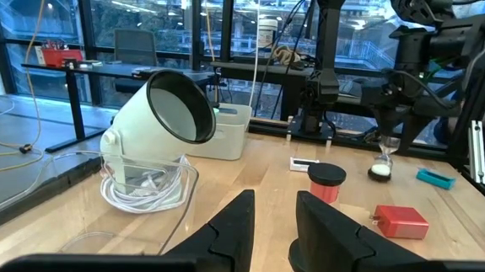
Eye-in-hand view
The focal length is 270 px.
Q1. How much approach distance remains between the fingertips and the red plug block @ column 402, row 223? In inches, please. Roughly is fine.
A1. Still 9 inches.

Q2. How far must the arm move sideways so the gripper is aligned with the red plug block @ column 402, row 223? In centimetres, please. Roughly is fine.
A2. 20 centimetres to the right to line up with the red plug block @ column 402, row 223.

